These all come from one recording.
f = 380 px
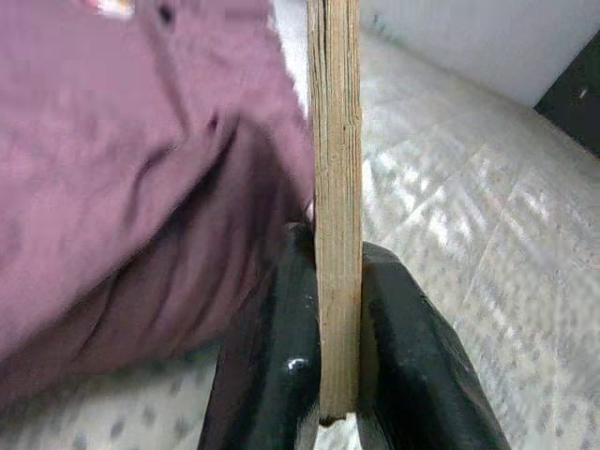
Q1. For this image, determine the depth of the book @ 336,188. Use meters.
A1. It's 0.073 metres away.

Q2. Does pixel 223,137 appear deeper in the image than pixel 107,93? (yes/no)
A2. no

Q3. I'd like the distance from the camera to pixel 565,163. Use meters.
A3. Close to 0.977 metres.

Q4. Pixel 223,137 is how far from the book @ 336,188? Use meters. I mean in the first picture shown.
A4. The distance is about 0.130 metres.

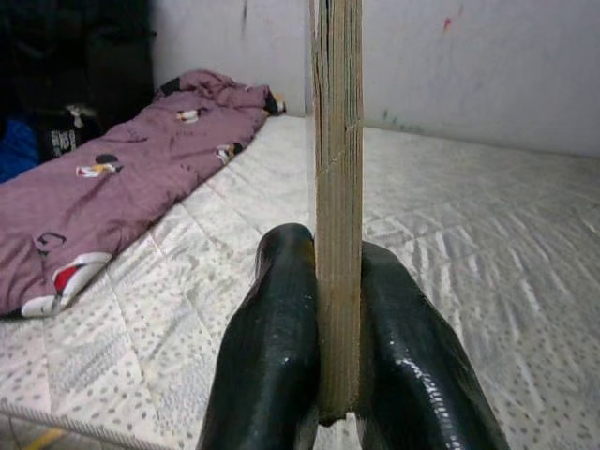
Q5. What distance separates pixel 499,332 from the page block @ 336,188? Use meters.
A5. My estimate is 0.647 metres.

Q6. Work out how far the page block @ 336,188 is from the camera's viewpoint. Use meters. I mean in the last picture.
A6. It's roughly 0.064 metres from the lens.

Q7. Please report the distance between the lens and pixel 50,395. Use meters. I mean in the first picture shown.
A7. Somewhere near 0.167 metres.

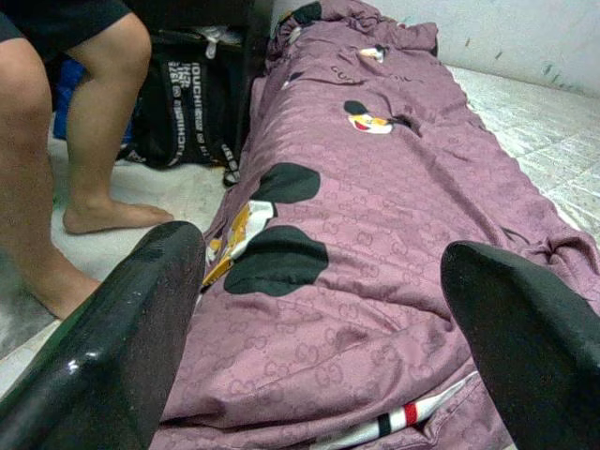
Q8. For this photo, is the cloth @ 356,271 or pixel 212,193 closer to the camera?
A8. The cloth @ 356,271 is in front.

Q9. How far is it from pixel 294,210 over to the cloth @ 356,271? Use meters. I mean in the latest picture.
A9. Somewhere around 0.116 metres.

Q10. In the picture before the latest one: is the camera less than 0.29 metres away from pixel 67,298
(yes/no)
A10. no

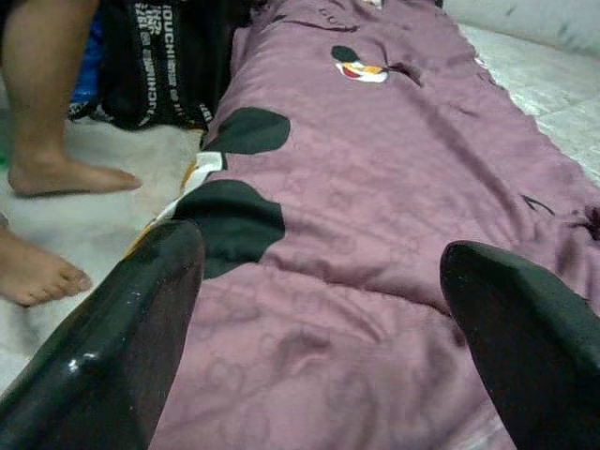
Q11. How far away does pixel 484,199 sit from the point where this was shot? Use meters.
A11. 0.345 metres from the camera.

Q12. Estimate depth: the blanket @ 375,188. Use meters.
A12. Roughly 0.307 metres.

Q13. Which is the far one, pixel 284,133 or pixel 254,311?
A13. I'd go with pixel 284,133.

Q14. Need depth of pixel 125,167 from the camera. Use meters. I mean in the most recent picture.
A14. The camera is 0.941 metres from pixel 125,167.

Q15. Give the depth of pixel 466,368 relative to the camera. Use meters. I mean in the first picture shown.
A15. About 0.060 metres from the camera.

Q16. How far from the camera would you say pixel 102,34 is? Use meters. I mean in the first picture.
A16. Depth: 0.398 metres.

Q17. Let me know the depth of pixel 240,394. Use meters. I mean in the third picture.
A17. Estimated at 0.225 metres.

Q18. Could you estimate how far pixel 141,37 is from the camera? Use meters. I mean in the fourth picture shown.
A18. Depth: 0.940 metres.

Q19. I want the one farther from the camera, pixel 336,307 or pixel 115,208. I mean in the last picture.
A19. Looks like pixel 115,208.

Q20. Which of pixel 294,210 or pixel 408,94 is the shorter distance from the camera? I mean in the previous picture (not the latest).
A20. Pixel 294,210 is nearer.

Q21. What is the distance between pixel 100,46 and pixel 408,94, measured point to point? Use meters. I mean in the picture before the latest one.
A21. Straight line: 0.619 metres.

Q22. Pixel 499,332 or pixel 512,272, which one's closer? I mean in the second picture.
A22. Pixel 499,332 is nearer the lens.

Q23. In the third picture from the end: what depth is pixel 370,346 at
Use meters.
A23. Around 0.061 metres.

